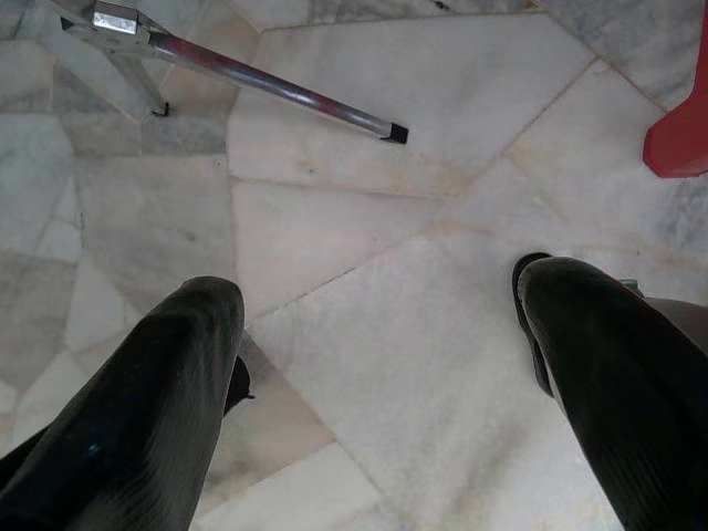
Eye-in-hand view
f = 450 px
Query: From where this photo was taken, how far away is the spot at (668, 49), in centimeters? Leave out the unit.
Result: 56
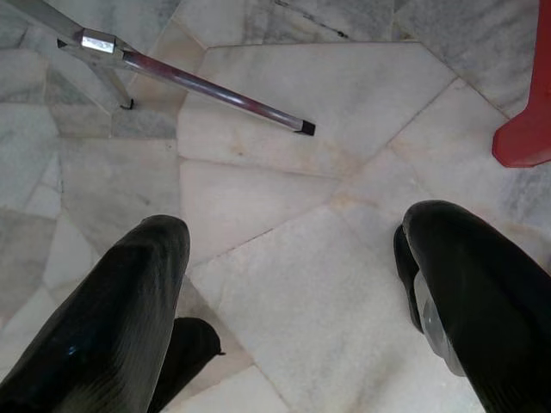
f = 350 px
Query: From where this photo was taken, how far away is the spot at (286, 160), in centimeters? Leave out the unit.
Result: 67
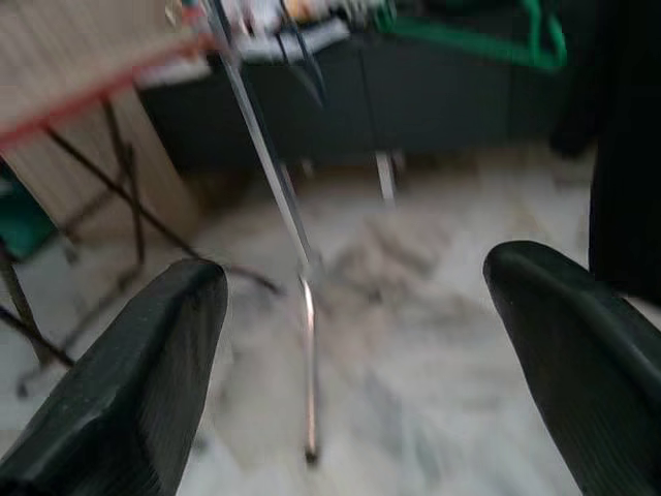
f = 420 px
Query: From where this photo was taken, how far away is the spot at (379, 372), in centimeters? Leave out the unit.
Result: 92
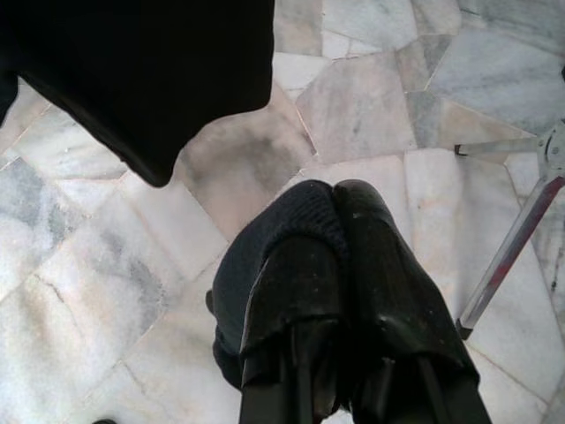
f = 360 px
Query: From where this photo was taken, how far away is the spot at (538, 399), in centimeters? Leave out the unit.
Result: 64
